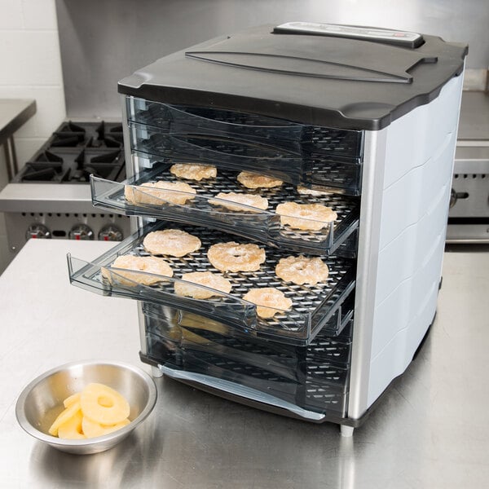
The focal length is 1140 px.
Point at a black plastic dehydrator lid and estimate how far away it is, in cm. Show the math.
Position in the image: (301, 76)
Endpoints: (121, 81), (460, 71)
Span in pixels = sqrt((460 - 121)^2 + (81 - 71)^2) = 339 px
Actual span: about 41.2 cm
Distance from the camera = focal length * actual span / span in pixels = 1140 * 41.2 / 339 = 138.5 cm
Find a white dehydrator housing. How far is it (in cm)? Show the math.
Position in the image: (310, 143)
Endpoints: (251, 404), (329, 26)
Span in pixels = sqrt((329 - 251)^2 + (404 - 26)^2) = 386 px
Actual span: about 47.1 cm
Distance from the camera = focal length * actual span / span in pixels = 1140 * 47.1 / 386 = 139.1 cm
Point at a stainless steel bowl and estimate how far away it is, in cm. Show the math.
Position in the image: (76, 381)
Endpoints: (15, 413), (156, 387)
Span in pixels = sqrt((156 - 15)^2 + (413 - 387)^2) = 143 px
Actual span: about 18.5 cm
Distance from the camera = focal length * actual span / span in pixels = 1140 * 18.5 / 143 = 147.5 cm
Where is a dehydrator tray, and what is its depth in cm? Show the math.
Position in the image: (226, 305)
Endpoints: (68, 263), (351, 310)
Span in pixels = sqrt((351 - 68)^2 + (310 - 263)^2) = 287 px
Actual span: about 34.2 cm
Distance from the camera = focal length * actual span / span in pixels = 1140 * 34.2 / 287 = 135.8 cm
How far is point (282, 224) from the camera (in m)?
1.311
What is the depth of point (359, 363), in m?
1.389
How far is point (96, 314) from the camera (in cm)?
171.0
